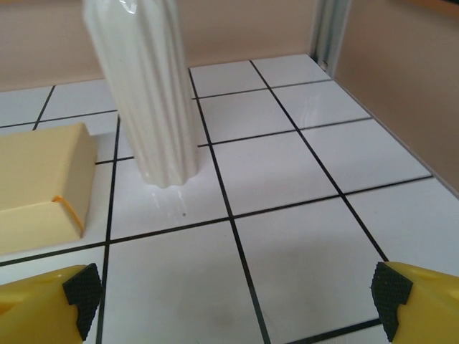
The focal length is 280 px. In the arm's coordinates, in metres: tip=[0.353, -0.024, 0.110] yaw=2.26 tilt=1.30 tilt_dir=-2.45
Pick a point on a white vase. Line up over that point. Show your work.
White vase: pixel (147, 93)
Where the gripper would land: below the picture
Gap right in the picture ≈ -0.057 m
Gap up in the picture ≈ 0.134 m
Picture right, in the arm's axes = (cos(yaw), sin(yaw)) = (cos(2.26), sin(2.26)) = (-0.636, 0.772)
Picture up, in the arm's axes = (-sin(yaw), cos(yaw)) = (-0.772, -0.636)
Move = gap right × picture right + gap up × picture up = -0.057 × (-0.636, 0.772) + 0.134 × (-0.772, -0.636) = (-0.067, -0.129) m
New position = tip + move = (0.353, -0.024) + (-0.067, -0.129) = (0.286, -0.153) m
Length of the move = √((-0.067)² + (-0.129)²) = 0.145 m
Already lined up (within 0.02 m)? 0.145 ≥ 0.02, so no
